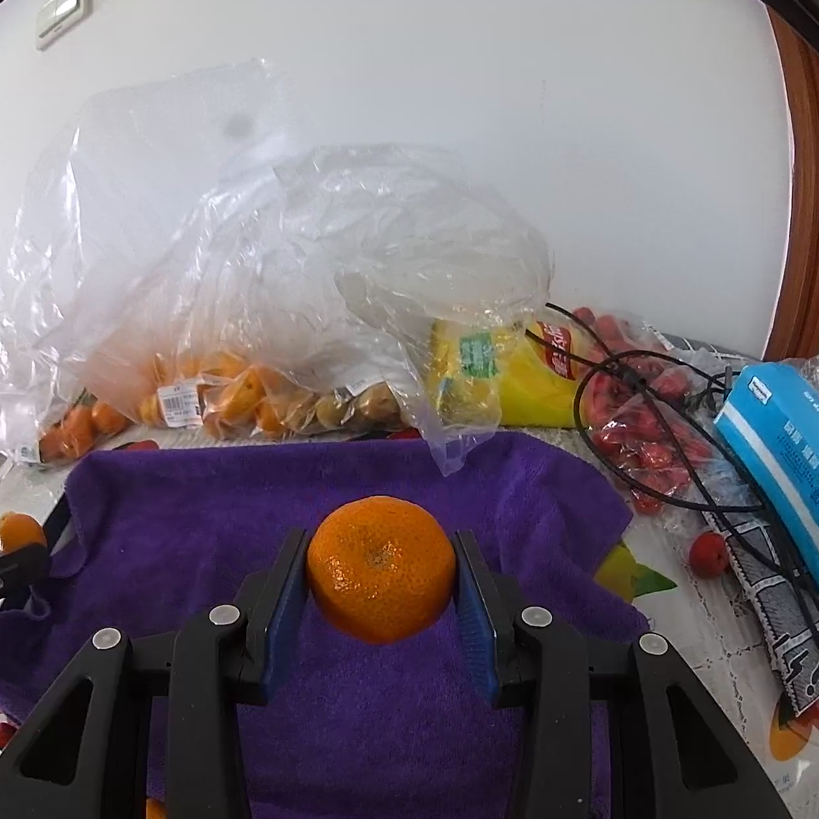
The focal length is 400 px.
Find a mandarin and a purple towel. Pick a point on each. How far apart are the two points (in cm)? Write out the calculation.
Mandarin: at (381, 563), depth ≈ 9.5 cm
Purple towel: at (378, 742), depth ≈ 13.7 cm
Offset across the image ≈ 10.0 cm
Depth offset = 13.7 - 9.5 = 4.2 cm
Straight-line distance = √(offset across the image² + depth offset²) = √(10.0² + 4.2²) = 10.8 cm
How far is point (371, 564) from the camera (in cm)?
9.5
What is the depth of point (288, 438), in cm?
30.0
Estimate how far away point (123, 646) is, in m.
0.061
